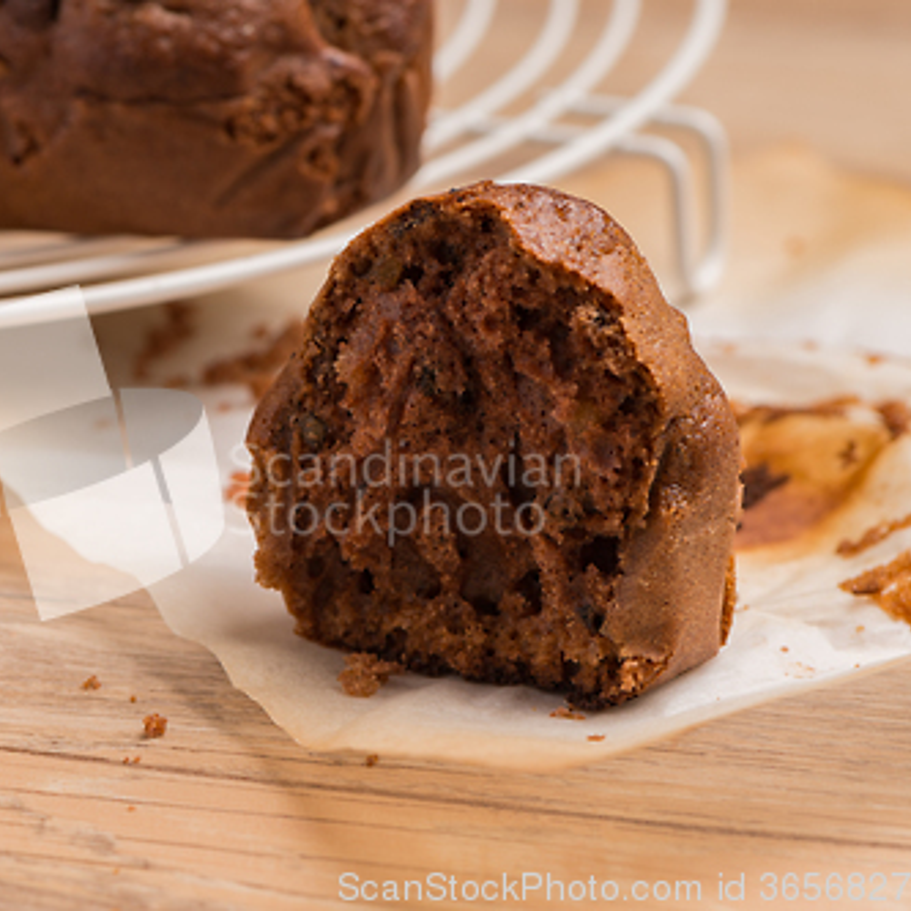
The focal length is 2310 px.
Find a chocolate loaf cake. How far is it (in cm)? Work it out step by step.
Pixel: (502, 458)
Edge pixels: (370, 228), (638, 693)
Size in pixels = √((638 − 370)² + (693 − 228)²) = 537 px
True size ≈ 6.8 cm
Depth = focal length × true size ÷ size in pixels = 2310 × 6.8 ÷ 537 = 29.3 cm
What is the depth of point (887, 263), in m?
0.438
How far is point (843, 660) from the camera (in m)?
0.297
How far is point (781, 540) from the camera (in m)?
0.329
